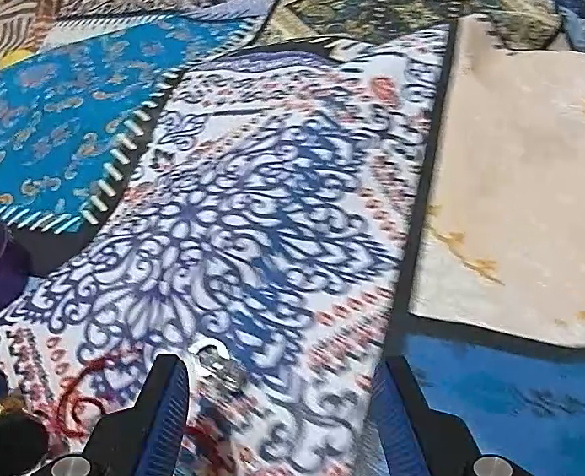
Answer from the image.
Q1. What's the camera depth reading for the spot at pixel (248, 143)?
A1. 20.0 cm.

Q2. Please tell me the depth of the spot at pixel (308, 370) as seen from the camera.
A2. 14.2 cm.

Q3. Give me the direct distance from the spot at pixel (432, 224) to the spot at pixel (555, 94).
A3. 12.7 cm.

